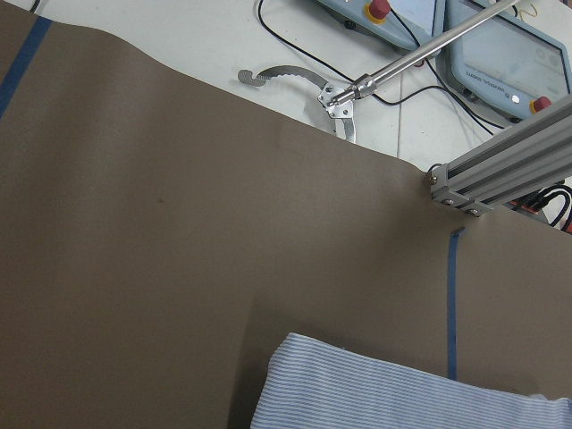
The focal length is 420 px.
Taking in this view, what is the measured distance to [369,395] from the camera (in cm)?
32.5

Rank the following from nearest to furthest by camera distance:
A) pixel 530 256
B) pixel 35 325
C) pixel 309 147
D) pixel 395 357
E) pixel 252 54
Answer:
pixel 35 325, pixel 395 357, pixel 309 147, pixel 530 256, pixel 252 54

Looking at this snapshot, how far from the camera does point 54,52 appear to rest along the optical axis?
308 mm

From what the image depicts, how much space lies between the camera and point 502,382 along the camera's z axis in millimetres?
387

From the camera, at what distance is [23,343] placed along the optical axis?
0.24 metres

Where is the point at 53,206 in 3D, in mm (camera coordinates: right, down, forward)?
(-154, -7, 275)

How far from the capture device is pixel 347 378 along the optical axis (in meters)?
0.32

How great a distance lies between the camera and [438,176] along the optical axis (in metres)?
0.41

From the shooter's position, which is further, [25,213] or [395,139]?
[395,139]

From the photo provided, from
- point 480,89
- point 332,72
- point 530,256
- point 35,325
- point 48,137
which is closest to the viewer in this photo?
point 35,325

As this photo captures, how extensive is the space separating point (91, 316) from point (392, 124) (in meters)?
0.47

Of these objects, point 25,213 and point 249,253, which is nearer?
point 25,213

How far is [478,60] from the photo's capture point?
0.67 m

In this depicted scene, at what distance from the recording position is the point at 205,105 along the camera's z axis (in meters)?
0.35

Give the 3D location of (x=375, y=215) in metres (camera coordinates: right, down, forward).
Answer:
(0.083, -0.001, 0.386)

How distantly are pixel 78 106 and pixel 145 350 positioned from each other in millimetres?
181

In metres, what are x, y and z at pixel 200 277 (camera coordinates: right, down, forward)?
(-0.062, 0.044, 0.300)

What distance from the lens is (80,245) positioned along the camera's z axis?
0.899 ft

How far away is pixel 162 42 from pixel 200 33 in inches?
2.03

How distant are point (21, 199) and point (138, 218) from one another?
0.237 feet

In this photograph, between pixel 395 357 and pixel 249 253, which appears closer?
pixel 249 253

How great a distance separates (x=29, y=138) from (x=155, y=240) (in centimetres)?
10.9

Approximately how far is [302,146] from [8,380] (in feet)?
0.90
